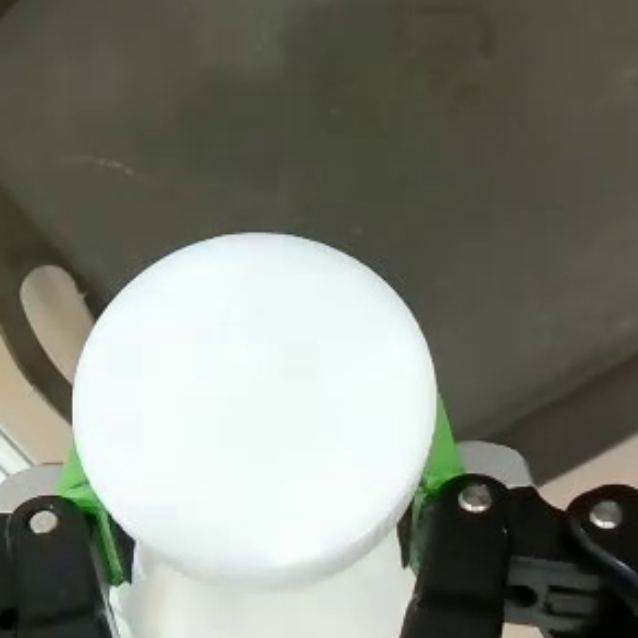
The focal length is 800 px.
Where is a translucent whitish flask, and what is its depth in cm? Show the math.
Pixel: (255, 391)
Edge pixels: (84, 465), (424, 465)
Span in the image = 424 - 84 = 340 px
Actual span ≈ 4.6 cm
Distance = focal length · actual span / span in the image = 800 · 4.6 / 340 = 10.8 cm
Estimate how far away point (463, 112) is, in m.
0.266
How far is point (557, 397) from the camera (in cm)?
29.9
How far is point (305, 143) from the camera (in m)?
0.284
